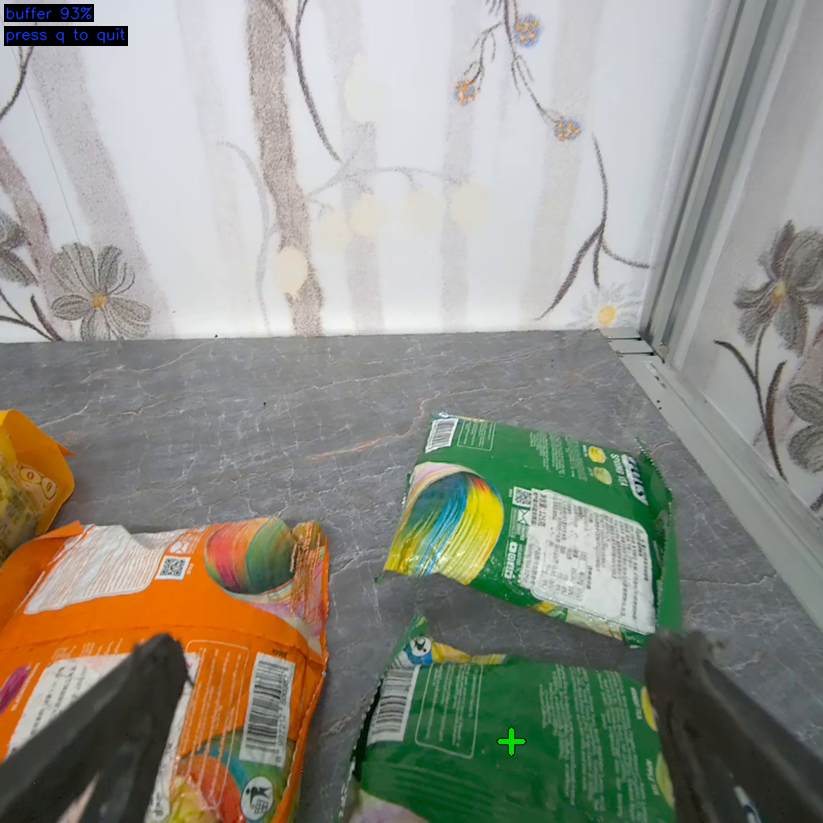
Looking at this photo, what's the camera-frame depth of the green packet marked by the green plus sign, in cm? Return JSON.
{"answer_cm": 16.3}
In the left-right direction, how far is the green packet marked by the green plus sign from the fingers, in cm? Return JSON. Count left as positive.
{"left_cm": -3.7}
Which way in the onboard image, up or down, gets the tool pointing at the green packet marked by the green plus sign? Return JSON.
{"answer": "down"}
